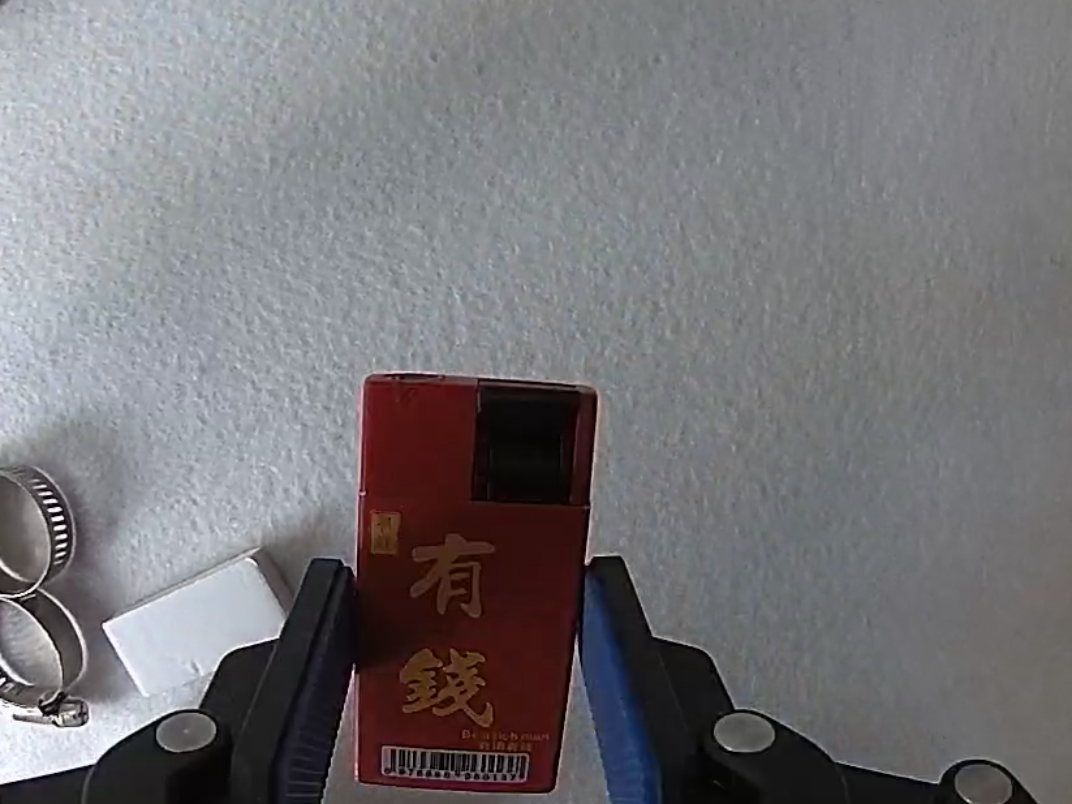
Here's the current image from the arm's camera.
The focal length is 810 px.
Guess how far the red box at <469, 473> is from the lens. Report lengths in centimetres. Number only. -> 11.0
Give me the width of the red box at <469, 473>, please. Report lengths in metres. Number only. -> 0.032
